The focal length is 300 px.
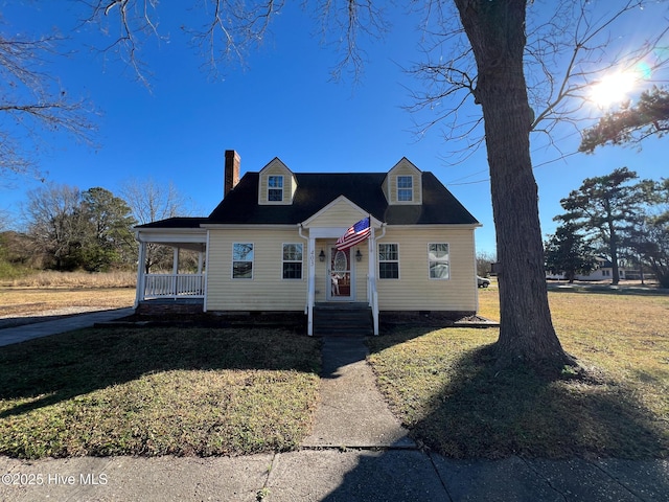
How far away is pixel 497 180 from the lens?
5.77m

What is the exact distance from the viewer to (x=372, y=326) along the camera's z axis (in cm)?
927

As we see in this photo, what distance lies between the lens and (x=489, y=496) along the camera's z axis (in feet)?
7.92

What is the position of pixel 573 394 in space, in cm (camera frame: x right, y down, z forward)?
(336, 202, 420)

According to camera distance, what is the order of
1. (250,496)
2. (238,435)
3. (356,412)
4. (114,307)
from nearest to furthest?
(250,496), (238,435), (356,412), (114,307)

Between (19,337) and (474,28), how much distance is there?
44.2ft

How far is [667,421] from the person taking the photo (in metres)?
3.53

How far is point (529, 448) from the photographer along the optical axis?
3041 mm

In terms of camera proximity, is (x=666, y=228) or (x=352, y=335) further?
(x=666, y=228)

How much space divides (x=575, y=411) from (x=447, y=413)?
62.4 inches

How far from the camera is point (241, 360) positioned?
6.05m

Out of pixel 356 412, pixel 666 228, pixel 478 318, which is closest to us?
pixel 356 412

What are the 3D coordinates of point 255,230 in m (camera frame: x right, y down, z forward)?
(-2.89, -0.75, 10.93)

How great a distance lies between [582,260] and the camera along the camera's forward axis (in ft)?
124

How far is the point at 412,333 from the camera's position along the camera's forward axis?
29.0ft

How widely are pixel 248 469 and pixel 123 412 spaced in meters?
2.05

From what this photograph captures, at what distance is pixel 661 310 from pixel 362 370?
17018mm

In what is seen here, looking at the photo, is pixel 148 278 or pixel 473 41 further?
pixel 148 278

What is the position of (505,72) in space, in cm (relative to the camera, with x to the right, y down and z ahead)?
(323, -337, 564)

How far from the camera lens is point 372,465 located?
2.83 meters

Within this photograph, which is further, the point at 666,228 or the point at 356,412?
the point at 666,228

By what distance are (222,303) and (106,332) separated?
3.37 metres

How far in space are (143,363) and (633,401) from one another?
795cm
